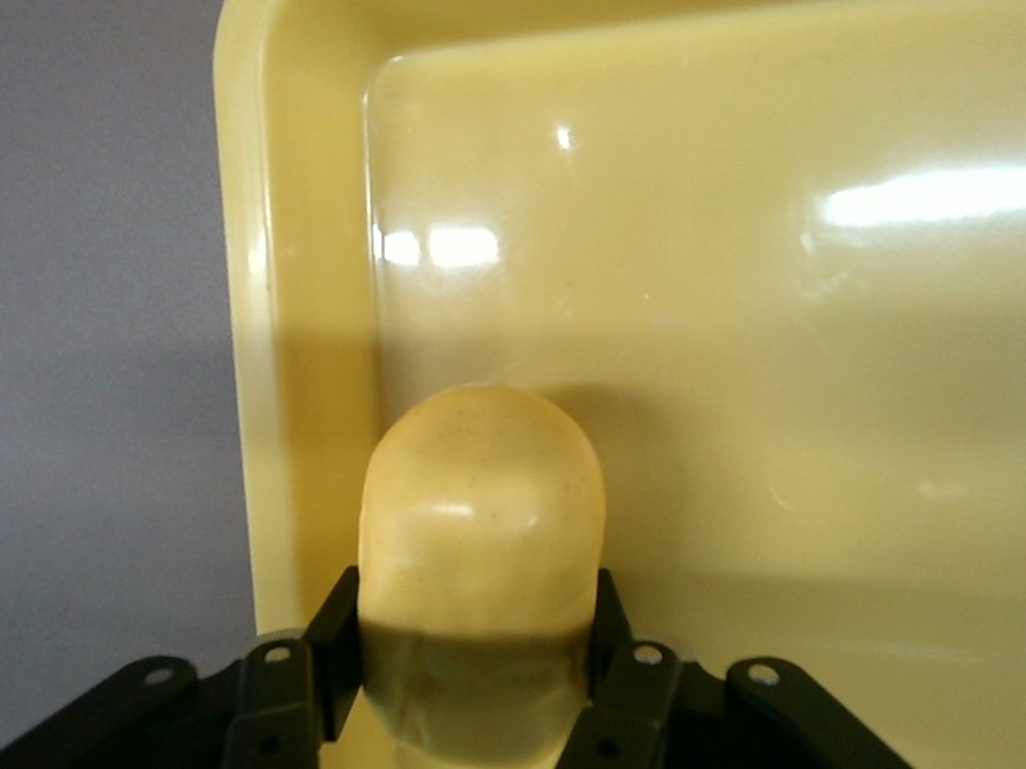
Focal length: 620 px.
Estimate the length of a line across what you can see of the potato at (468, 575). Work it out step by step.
Physical size ≈ 4.8 cm
Edges: (360, 570), (595, 582)
Size in pixels = sqrt((595 - 360)^2 + (582 - 570)^2) = 235 px
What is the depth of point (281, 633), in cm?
12.6
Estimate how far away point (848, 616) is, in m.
0.16
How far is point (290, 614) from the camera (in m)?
0.18
